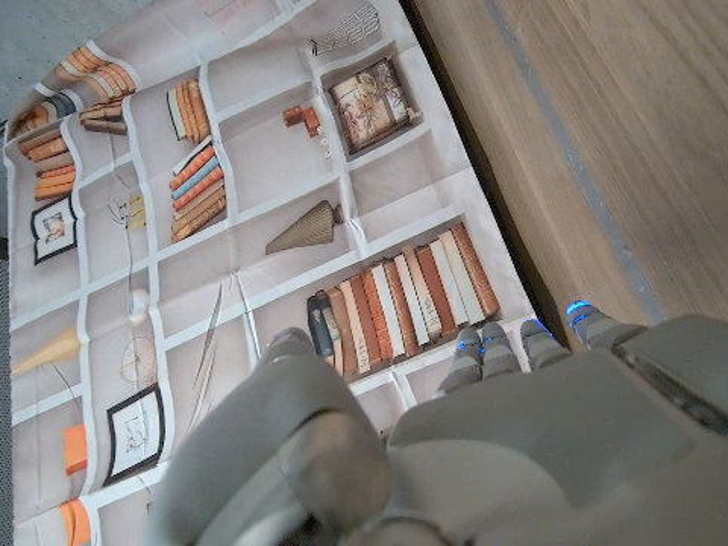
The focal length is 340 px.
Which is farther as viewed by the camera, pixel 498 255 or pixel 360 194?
pixel 360 194

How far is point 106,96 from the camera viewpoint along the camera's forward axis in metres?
0.783

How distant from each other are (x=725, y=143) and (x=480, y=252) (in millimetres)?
329

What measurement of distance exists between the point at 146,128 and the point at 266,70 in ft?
0.811

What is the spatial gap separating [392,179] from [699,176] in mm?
422

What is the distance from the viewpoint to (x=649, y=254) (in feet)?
0.579

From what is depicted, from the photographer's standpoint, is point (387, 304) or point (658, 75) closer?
point (658, 75)

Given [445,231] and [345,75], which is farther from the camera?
[345,75]

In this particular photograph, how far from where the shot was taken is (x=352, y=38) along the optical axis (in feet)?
2.130

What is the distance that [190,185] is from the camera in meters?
0.667

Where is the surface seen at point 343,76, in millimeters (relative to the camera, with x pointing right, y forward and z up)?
(-30, 616, 315)

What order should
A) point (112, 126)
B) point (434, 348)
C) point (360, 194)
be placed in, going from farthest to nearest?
point (112, 126), point (360, 194), point (434, 348)

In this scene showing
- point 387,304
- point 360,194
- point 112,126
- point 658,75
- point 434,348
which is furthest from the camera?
point 112,126

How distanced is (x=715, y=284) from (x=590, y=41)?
0.134 m

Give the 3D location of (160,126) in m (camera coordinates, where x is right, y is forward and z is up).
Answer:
(-0.371, 0.705, 0.249)

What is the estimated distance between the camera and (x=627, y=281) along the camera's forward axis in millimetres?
209

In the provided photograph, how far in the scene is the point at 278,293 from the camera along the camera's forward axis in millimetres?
538

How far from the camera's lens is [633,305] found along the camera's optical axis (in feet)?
0.687

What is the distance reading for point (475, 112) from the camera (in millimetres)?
457

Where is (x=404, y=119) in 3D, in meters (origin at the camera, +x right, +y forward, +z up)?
(0.069, 0.549, 0.227)

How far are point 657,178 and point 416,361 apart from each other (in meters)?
0.322

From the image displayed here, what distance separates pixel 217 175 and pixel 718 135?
0.677 metres

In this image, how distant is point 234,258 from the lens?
0.586m
